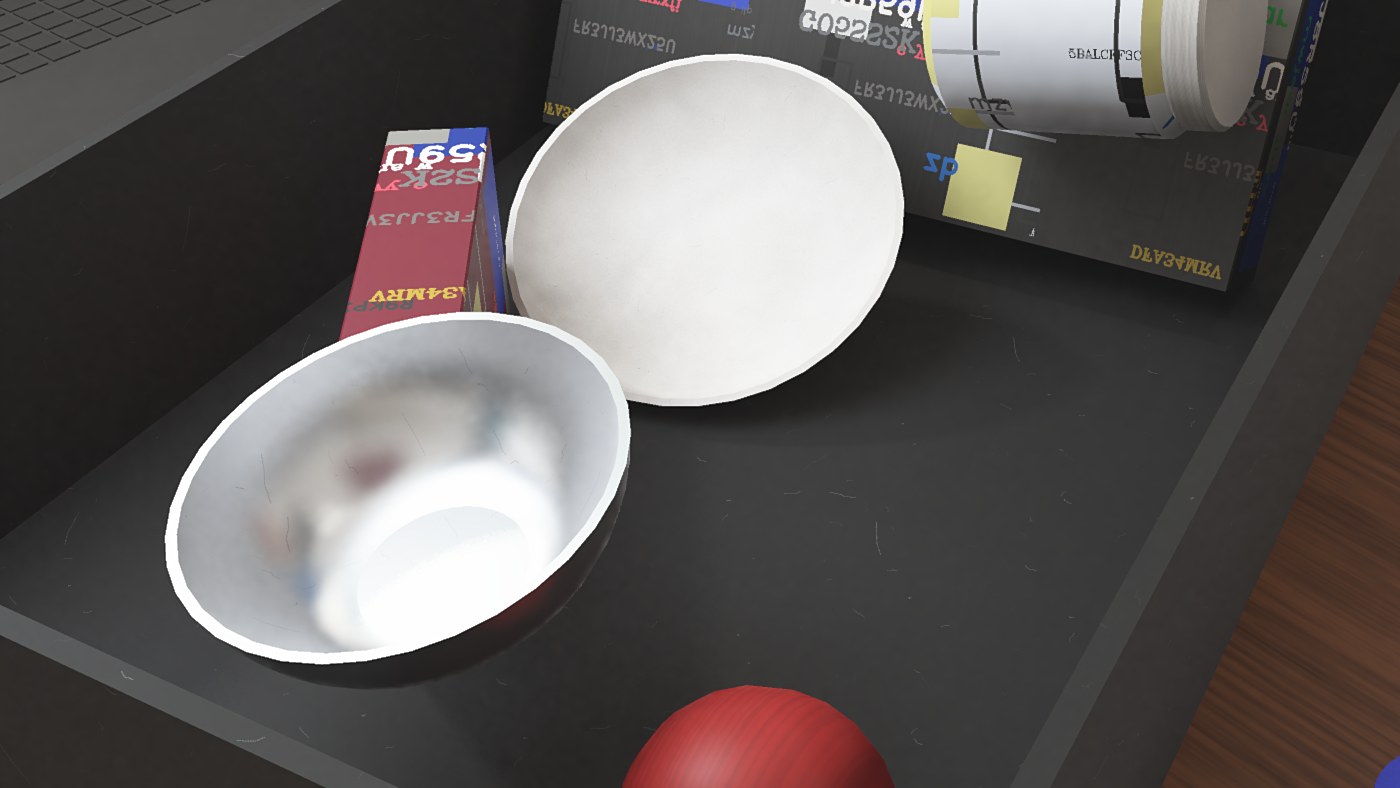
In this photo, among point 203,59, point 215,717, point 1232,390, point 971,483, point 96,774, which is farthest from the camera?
point 203,59

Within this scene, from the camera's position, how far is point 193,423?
2.209 ft

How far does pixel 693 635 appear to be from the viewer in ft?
1.874

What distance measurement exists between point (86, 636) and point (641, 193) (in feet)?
0.936

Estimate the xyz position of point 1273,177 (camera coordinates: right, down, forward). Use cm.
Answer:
(22.9, -8.6, 70.2)

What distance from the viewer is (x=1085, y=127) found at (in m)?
0.636

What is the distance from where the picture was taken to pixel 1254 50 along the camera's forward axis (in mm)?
641

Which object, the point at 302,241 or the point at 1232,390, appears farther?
the point at 302,241

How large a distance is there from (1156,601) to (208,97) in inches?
15.96

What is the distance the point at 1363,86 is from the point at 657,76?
322 millimetres

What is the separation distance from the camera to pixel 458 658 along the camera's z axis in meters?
0.435

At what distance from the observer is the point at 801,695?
1.496 feet

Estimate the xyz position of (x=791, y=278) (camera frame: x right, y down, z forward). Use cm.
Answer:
(3.6, -4.6, 70.2)

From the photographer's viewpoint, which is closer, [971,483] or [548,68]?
[971,483]

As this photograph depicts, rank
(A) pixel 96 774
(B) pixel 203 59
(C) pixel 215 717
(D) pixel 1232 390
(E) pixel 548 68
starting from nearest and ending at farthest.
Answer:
(C) pixel 215 717, (A) pixel 96 774, (D) pixel 1232 390, (E) pixel 548 68, (B) pixel 203 59

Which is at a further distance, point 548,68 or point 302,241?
point 548,68

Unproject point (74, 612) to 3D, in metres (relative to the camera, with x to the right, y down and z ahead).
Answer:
(-0.210, 0.073, 0.590)

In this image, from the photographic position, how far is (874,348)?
0.699m

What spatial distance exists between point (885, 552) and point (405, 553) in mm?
175

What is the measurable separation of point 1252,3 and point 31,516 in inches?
18.69

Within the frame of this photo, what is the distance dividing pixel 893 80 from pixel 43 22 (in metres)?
0.499

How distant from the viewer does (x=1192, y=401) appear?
2.178 ft

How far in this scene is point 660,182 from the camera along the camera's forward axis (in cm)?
73.3
